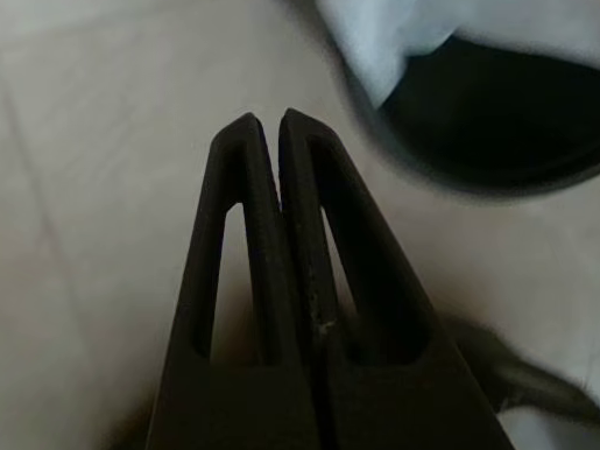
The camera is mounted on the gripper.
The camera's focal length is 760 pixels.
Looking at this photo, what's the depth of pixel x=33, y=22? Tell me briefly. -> The depth of pixel x=33, y=22 is 0.551 metres.
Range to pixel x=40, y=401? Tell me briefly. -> The estimated depth of pixel x=40, y=401 from the camera is 0.759 metres.
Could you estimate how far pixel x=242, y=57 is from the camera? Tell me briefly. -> The depth of pixel x=242, y=57 is 0.632 metres.
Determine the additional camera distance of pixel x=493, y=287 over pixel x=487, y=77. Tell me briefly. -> Pixel x=493, y=287 is farther from the camera than pixel x=487, y=77 by 0.445 metres.
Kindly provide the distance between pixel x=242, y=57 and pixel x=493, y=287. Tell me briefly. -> Measured in 3D, the distance from pixel x=242, y=57 to pixel x=493, y=287 is 0.444 metres.
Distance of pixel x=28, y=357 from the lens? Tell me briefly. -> The z-distance from the camera to pixel x=28, y=357 is 0.726 metres.
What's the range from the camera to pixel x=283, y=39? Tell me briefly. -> The camera sees pixel x=283, y=39 at a depth of 0.636 metres.
